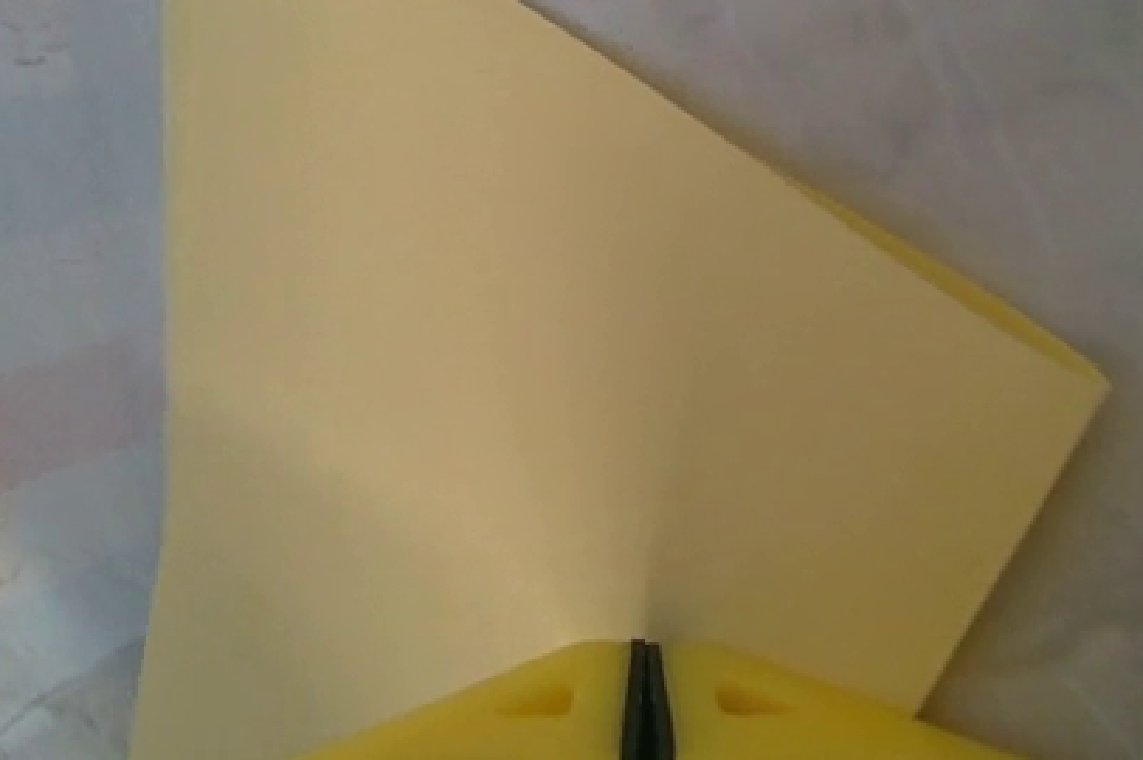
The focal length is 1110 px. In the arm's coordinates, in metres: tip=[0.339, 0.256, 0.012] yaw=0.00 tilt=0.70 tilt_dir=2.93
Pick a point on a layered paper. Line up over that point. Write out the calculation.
Layered paper: at (533, 305)
Where the gripper would land: (661, 686)
Gap right in the picture ≈ -0.012 m
Gap up in the picture ≈ 0.033 m
Picture right, in the arm's axes = (cos(yaw), sin(yaw)) = (cos(0.00), sin(0.00)) = (1.000, 0.000)
Picture up, in the arm's axes = (-sin(yaw), cos(yaw)) = (0.000, 1.000)
Move = gap right * picture right + gap up * picture up = -0.012 * (1.000, 0.000) + 0.033 * (0.000, 1.000) = (-0.012, 0.033) m
Goal = tip + move = (0.339, 0.256) + (-0.012, 0.033) = (0.327, 0.289) m
Distance to move = sqrt((-0.012)^2 + 0.033^2) = 0.035 m
Lined up to begin with (within 0.02 m)? 0.035 >= 0.02, so no
